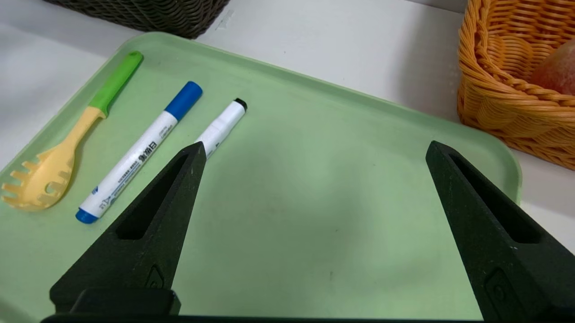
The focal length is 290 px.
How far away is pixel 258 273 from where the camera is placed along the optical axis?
21.0 centimetres

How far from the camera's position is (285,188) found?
0.24 meters

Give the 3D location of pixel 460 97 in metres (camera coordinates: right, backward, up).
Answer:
(0.148, -0.252, 0.059)

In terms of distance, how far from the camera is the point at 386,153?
0.828 feet

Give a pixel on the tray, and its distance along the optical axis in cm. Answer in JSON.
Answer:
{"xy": [314, 202], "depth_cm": 23.2}

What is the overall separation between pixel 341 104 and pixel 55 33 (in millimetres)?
335

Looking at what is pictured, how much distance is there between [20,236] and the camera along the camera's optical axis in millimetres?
221

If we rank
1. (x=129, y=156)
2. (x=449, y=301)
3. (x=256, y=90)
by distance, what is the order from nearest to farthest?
(x=449, y=301) < (x=129, y=156) < (x=256, y=90)

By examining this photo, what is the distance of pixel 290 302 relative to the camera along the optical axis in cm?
20.2

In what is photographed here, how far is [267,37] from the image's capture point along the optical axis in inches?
12.60

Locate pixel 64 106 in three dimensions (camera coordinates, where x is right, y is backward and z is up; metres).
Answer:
(-0.205, -0.263, 0.054)

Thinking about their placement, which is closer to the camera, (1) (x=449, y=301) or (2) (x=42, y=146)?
(1) (x=449, y=301)

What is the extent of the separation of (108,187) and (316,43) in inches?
9.52

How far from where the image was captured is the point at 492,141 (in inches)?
9.50

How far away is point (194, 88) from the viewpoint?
263 millimetres

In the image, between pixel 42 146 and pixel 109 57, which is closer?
pixel 42 146

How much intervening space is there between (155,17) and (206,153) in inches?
6.14

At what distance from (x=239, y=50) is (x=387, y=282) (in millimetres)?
262
